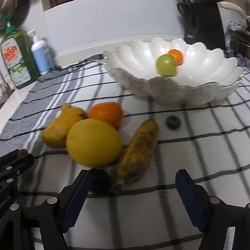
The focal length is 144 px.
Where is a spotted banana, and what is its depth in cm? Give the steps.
Position in the image: (138, 152)
Edges: (124, 150), (149, 164)
Span in the image = sqrt((149 - 124)^2 + (164 - 150)^2) = 29 px
Actual span: about 3.0 cm
Depth = focal length * actual span / span in the image = 144 * 3.0 / 29 = 14.9 cm
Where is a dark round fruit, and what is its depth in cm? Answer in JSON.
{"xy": [100, 180], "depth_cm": 13.4}
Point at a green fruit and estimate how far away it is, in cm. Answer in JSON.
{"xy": [166, 64], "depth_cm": 26.6}
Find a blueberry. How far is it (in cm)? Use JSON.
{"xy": [173, 122], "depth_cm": 18.9}
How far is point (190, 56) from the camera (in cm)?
32.3
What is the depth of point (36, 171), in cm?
16.4
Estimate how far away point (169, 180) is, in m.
0.148
